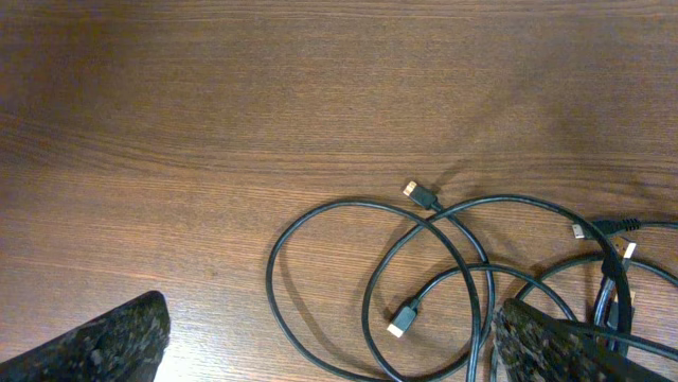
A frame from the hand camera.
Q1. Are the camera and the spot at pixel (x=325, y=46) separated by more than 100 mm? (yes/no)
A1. yes

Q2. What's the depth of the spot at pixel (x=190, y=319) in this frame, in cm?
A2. approximately 31.3 cm

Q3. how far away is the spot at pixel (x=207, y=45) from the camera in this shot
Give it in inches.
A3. approximately 14.3 in

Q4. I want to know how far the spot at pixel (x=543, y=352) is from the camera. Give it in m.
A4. approximately 0.077 m

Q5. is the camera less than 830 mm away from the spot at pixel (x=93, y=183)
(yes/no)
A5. yes

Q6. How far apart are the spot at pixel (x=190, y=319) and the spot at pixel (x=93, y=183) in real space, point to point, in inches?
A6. approximately 7.0 in

